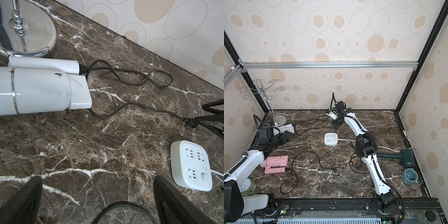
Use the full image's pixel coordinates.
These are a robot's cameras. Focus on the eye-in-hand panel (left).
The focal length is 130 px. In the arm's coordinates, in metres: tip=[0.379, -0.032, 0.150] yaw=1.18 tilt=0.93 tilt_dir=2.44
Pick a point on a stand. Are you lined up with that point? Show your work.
Stand: pixel (15, 29)
Where the gripper would land, going straight down: (66, 175)
Gap right in the image ≈ -0.122 m
Gap up in the image ≈ 0.245 m
Image right, in the arm's axes = (cos(yaw), sin(yaw)) = (cos(1.18), sin(1.18)) = (0.381, 0.925)
Image up, in the arm's axes = (-sin(yaw), cos(yaw)) = (-0.925, 0.381)
Move = gap right · image right + gap up · image up = -0.122 · (0.381, 0.925) + 0.245 · (-0.925, 0.381) = (-0.273, -0.020) m
New position = tip + move = (0.379, -0.032) + (-0.273, -0.020) = (0.106, -0.052) m
Length of the move = √((-0.273)² + (-0.020)²) = 0.274 m
Lined up (within 0.02 m)? 0.274 ≥ 0.02, so no
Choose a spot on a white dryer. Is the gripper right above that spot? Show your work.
White dryer: pixel (27, 91)
Where the gripper would land, going straight down: (66, 175)
Gap right in the image ≈ -0.072 m
Gap up in the image ≈ 0.102 m
Image right, in the arm's axes = (cos(yaw), sin(yaw)) = (cos(1.18), sin(1.18)) = (0.381, 0.925)
Image up, in the arm's axes = (-sin(yaw), cos(yaw)) = (-0.925, 0.381)
Move = gap right · image right + gap up · image up = -0.072 · (0.381, 0.925) + 0.102 · (-0.925, 0.381) = (-0.122, -0.028) m
New position = tip + move = (0.379, -0.032) + (-0.122, -0.028) = (0.257, -0.060) m
Length of the move = √((-0.122)² + (-0.028)²) = 0.125 m
Lined up (within 0.02 m)? 0.125 ≥ 0.02, so no
